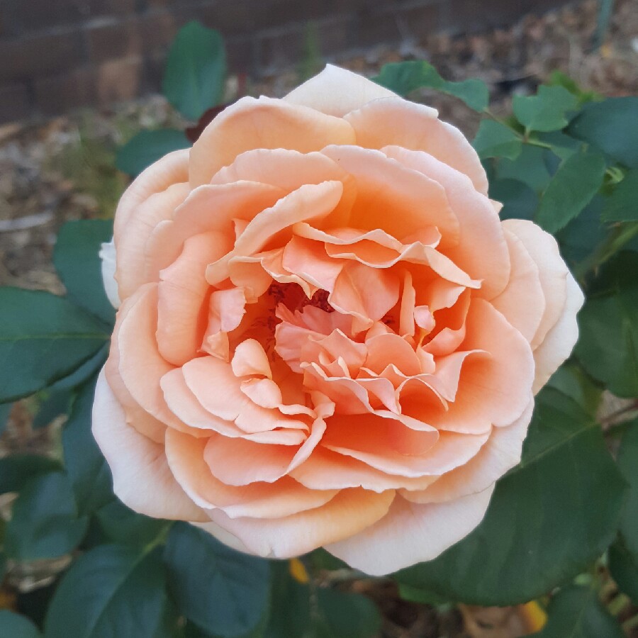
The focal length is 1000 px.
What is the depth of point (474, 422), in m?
0.213
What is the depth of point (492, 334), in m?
0.217
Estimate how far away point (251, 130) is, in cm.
21.6
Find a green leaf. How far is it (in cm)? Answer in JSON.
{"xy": [536, 515], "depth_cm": 25.5}
